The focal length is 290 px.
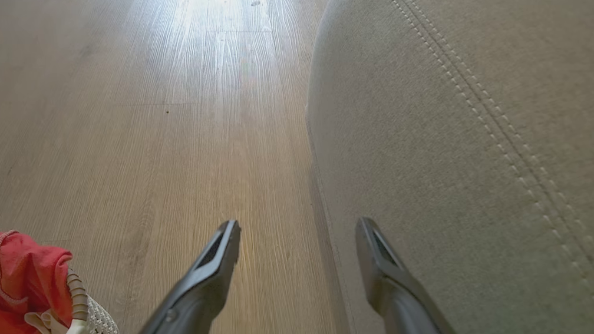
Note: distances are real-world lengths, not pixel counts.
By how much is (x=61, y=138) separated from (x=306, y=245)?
502 millimetres

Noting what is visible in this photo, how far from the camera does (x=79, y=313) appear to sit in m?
0.241

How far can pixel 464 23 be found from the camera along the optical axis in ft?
0.575

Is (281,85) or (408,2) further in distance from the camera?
(281,85)

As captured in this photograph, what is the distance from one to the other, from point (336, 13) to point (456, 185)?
22.9 cm

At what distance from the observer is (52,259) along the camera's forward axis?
0.256 metres

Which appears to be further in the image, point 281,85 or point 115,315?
point 281,85

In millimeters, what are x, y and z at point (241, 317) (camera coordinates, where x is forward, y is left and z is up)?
(378, 74, -200)

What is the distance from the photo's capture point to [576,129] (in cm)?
11.8

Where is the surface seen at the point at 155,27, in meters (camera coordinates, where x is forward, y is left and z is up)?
(0.799, 0.385, 0.379)

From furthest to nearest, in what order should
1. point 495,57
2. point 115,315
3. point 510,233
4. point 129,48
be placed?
1. point 129,48
2. point 115,315
3. point 495,57
4. point 510,233

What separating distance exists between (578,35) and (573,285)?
0.426 feet

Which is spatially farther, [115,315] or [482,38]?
[115,315]

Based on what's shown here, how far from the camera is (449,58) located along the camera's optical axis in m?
0.171

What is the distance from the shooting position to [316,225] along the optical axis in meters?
0.468

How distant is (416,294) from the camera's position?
7.4 cm

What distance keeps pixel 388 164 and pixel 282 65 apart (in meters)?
0.590

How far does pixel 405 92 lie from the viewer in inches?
7.61

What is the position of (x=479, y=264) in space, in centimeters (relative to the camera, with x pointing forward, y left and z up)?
(13.3, -8.5, -4.5)

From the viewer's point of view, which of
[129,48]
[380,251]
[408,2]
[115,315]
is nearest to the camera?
[380,251]

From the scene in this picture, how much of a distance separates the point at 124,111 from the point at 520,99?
65.5cm

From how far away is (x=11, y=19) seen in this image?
788 mm

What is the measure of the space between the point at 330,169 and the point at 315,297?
197 mm
